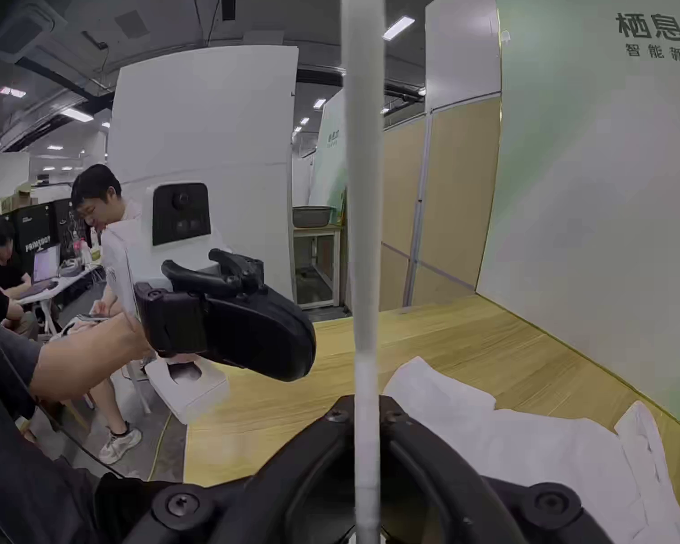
nearer item, the point at column 459, row 146 vs the point at column 239, row 369: The point at column 239, row 369.
which nearer the point at column 197, row 219 or the point at column 472, row 243: The point at column 197, row 219.
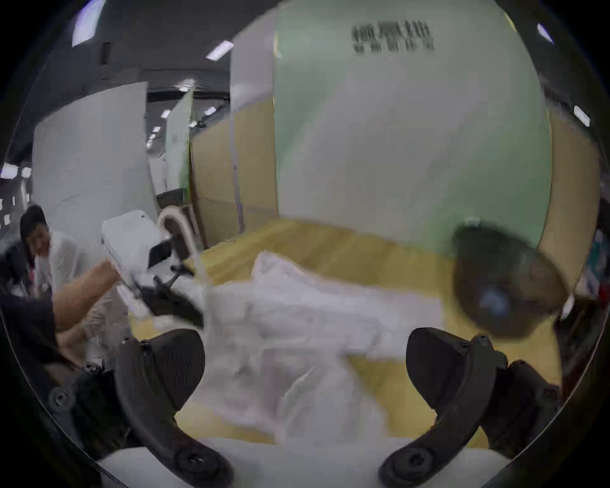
nearer item, the point at column 378, row 288 vs the point at column 389, row 124: The point at column 378, row 288.
which nearer the point at column 408, row 166 or the point at column 156, row 177: The point at column 408, row 166.
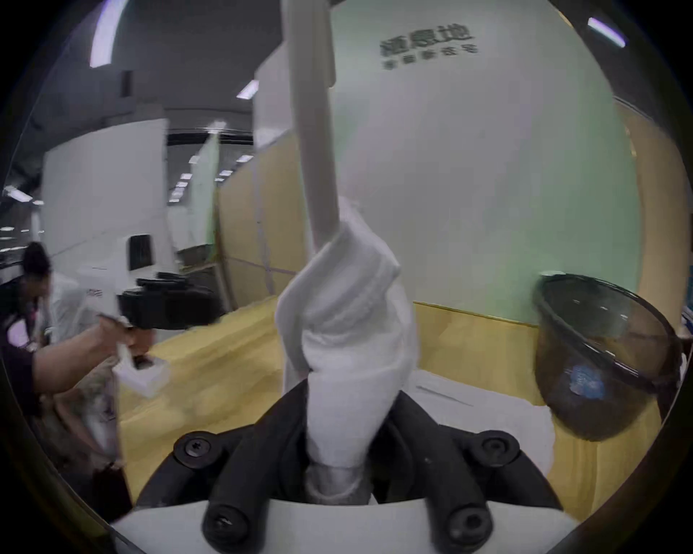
nearer item, the point at column 264, row 106 vs the point at column 504, row 144: The point at column 504, row 144.
which nearer the point at column 194, row 422 or the point at column 294, row 253: The point at column 194, row 422.
